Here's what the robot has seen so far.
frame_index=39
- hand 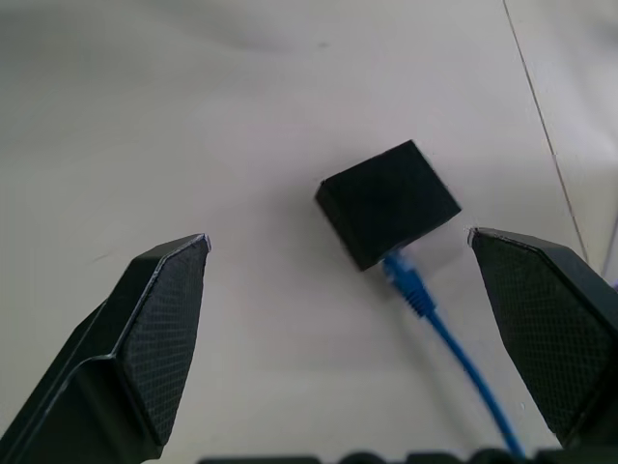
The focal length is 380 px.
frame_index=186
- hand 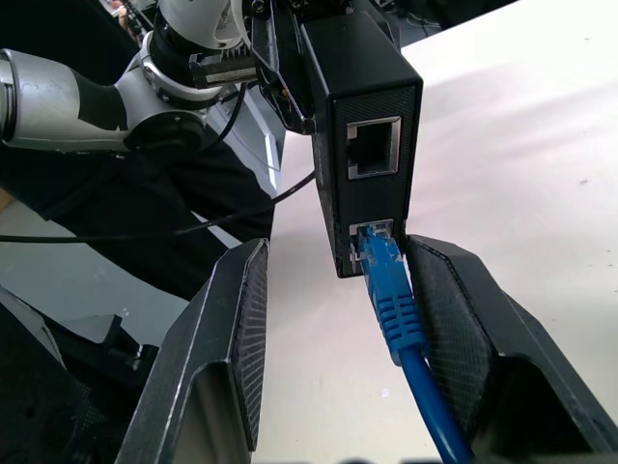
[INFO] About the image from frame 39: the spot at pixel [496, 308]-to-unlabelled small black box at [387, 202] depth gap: 9.4 cm.
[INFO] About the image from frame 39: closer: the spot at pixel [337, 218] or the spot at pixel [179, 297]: The spot at pixel [179, 297].
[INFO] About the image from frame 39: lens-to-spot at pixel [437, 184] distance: 19.1 cm.
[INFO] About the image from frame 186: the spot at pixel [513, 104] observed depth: 33.1 cm.
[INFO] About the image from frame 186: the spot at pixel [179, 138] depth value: 31.5 cm.
